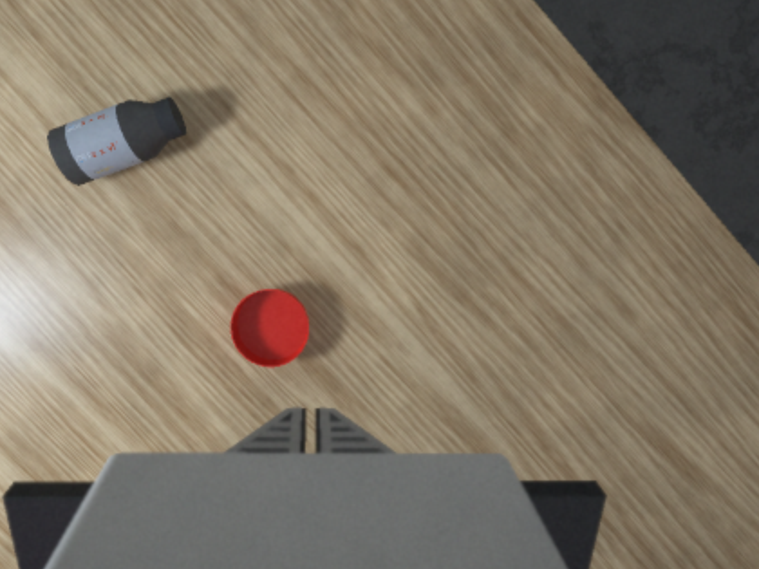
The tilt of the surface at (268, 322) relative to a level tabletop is 0 degrees.
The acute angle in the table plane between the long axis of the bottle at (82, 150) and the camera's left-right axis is 18 degrees.
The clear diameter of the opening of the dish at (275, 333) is 63 mm.
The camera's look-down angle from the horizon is 84 degrees.
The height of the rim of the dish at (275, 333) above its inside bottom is 18 mm.
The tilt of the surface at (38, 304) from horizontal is 0 degrees.
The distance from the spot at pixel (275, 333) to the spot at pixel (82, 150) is 207 mm.
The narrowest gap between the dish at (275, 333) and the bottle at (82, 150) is 132 mm.
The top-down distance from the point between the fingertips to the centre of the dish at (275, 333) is 63 mm.
